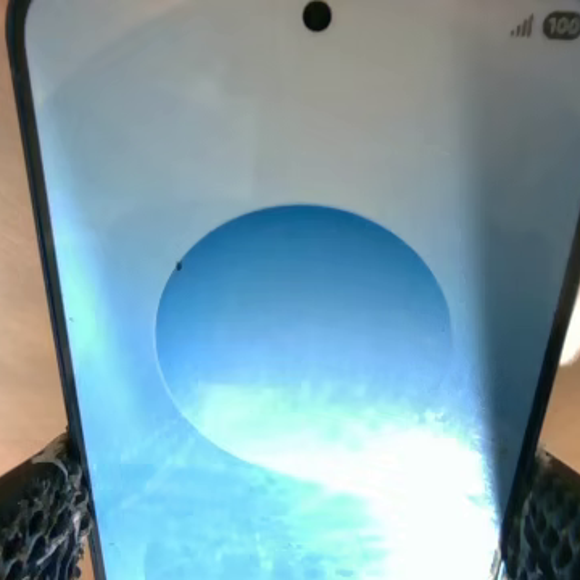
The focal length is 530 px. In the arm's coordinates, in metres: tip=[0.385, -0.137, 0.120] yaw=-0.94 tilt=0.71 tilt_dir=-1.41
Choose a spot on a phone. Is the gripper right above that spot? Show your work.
Phone: at (318, 163)
Spot straight below the gripper: (300, 475)
Gap right in the picture ≈ 0.012 m
Gap up in the picture ≈ 0.054 m
Picture right, in the arm's axes = (cos(yaw), sin(yaw)) = (cos(-0.94), sin(-0.94)) = (0.590, -0.808)
Picture up, in the arm's axes = (-sin(yaw), cos(yaw)) = (0.808, 0.590)
Move = gap right × picture right + gap up × picture up = 0.012 × (0.590, -0.808) + 0.054 × (0.808, 0.590) = (0.051, 0.022) m
Target = tip + move = (0.385, -0.137) + (0.051, 0.022) = (0.436, -0.115) m
Distance to move = √(0.051² + 0.022²) = 0.056 m
Lined up (within 0.02 m)? 0.056 ≥ 0.02, so no
